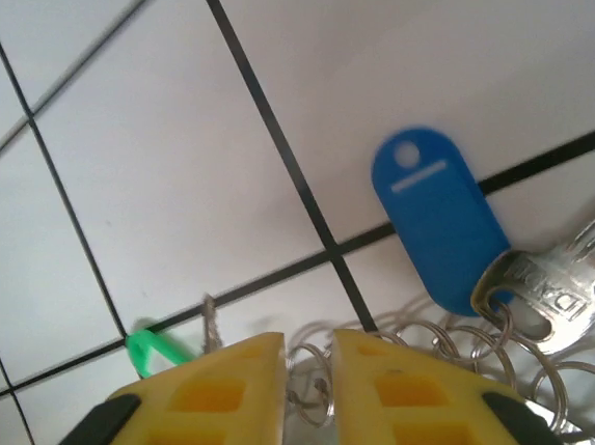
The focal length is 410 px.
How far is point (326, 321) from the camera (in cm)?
12.0
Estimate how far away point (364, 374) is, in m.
0.069
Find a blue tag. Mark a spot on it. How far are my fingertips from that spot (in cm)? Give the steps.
Where the fingertips would meet: pixel (308, 351), depth: about 9.3 cm
Blue tag: pixel (430, 195), depth: about 9.8 cm
Ahead = object depth - fingertip depth = 9.8 - 9.3 = 0.5 cm
Right of the fingertips: about 2.9 cm
Down from the fingertips: about -3.6 cm
Total distance = sqrt(ahead^2 + right^2 + down^2) = sqrt(0.5^2 + 2.9^2 + (-3.6)^2) = 4.6 cm
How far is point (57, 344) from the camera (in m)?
0.183
